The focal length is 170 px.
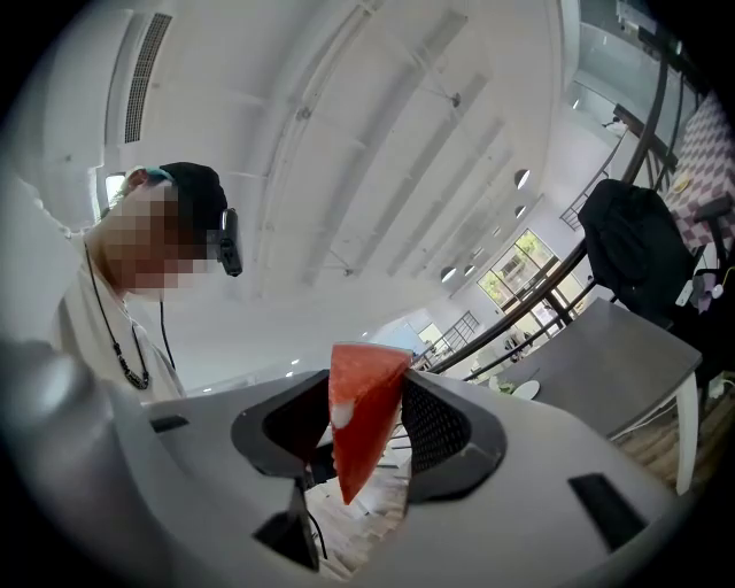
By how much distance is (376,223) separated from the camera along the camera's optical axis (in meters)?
3.60

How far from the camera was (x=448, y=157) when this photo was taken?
300.8 centimetres

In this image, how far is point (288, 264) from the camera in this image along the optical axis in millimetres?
2950

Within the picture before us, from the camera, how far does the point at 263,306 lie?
307.3 cm

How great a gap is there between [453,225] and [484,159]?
2.16 meters

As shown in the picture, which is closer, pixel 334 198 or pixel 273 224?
pixel 273 224

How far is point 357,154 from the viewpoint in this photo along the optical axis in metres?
2.17

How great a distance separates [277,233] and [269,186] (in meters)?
0.81

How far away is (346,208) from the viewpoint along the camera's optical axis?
263.7 centimetres

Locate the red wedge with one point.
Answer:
(358, 419)

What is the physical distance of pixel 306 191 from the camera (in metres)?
2.16

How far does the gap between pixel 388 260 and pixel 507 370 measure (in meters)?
4.28

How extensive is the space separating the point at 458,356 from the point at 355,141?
111.80 inches

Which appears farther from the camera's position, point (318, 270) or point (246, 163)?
point (318, 270)

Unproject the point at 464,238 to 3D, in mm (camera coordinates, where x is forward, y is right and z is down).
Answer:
(5945, 3601, -1905)

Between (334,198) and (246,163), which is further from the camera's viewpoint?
(334,198)

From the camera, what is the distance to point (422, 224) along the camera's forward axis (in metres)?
4.40

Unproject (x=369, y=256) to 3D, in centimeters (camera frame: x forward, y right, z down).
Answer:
(432.1, 1.1, -81.0)
